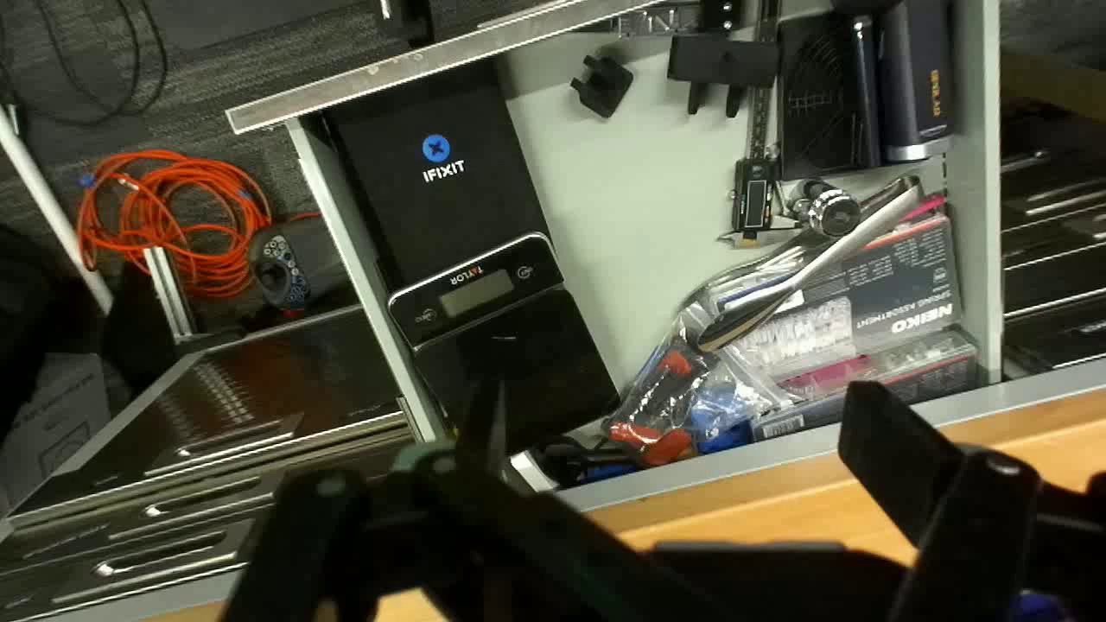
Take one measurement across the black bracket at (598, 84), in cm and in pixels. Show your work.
Physical size ≈ 4.0 cm
Edge pixels: (585, 106), (614, 60)
Apparent size = √((614 − 585)² + (106 − 60)²) = 54 px
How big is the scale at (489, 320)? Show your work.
Physical size ≈ 15.0 cm
Edge pixels: (428, 385), (582, 317)
Apparent size = √((582 − 428)² + (385 − 317)²) = 168 px
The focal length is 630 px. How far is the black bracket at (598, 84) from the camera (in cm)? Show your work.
Distance from the camera = focal length × physical size ÷ apparent size = 630 × 4.0 ÷ 54 = 46.7 cm
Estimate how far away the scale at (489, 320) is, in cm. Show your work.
Distance from the camera = focal length × physical size ÷ apparent size = 630 × 15.0 ÷ 168 = 56.2 cm
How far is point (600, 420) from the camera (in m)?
0.617
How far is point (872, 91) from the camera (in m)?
0.481
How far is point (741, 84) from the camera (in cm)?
47.7
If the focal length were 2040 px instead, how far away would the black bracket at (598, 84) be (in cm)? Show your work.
Distance from the camera = focal length × physical size ÷ apparent size = 2040 × 4.0 ÷ 54 = 151.1 cm
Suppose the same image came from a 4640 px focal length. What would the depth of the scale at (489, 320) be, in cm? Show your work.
Distance from the camera = focal length × physical size ÷ apparent size = 4640 × 15.0 ÷ 168 = 414.3 cm
